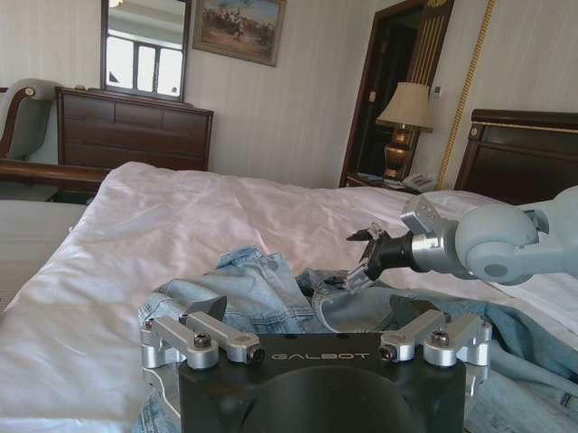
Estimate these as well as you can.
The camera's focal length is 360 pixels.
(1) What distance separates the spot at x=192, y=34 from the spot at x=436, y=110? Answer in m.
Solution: 2.066 m
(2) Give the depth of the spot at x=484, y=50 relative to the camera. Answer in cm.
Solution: 220.3 cm
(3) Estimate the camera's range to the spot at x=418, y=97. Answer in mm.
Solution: 2392 mm
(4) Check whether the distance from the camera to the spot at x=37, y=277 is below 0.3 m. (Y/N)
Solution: N
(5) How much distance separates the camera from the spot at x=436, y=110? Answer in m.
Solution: 2.551 m
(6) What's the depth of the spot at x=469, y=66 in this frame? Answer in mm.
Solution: 2310 mm
